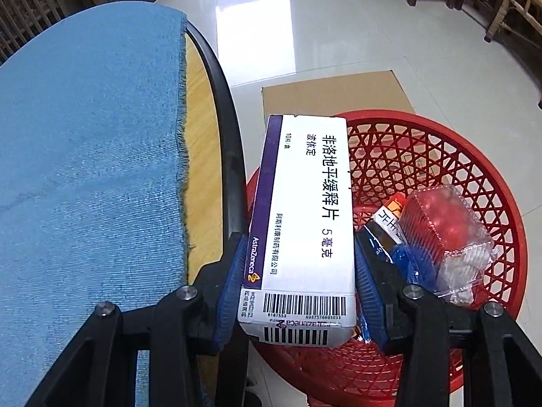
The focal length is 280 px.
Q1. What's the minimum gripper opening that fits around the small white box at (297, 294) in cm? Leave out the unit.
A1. 4.4

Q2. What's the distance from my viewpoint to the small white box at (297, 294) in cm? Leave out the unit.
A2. 10.1

